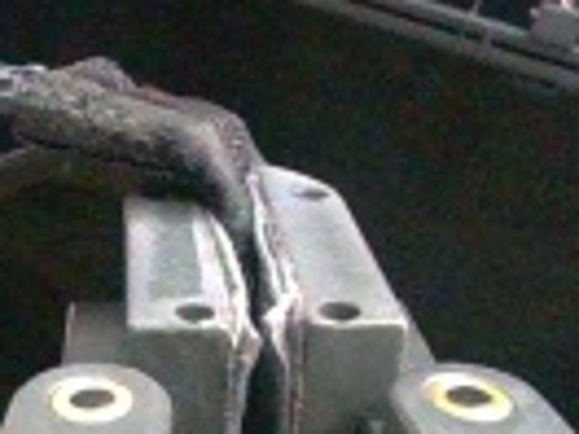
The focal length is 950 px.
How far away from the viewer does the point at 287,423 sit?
0.276ft

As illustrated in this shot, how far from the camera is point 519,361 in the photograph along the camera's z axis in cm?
112.6

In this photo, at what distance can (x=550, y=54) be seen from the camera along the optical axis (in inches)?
40.06

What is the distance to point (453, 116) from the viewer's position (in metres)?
1.091

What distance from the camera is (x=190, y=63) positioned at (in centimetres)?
116.5

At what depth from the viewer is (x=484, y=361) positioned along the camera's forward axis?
113.9 cm

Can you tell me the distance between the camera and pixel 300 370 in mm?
83

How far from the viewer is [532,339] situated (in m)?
1.115

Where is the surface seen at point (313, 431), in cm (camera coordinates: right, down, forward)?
(0.2, 1.9, 8.4)

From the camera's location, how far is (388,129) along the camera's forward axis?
3.656 ft

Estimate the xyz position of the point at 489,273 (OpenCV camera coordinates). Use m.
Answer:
(0.217, 0.064, 1.116)
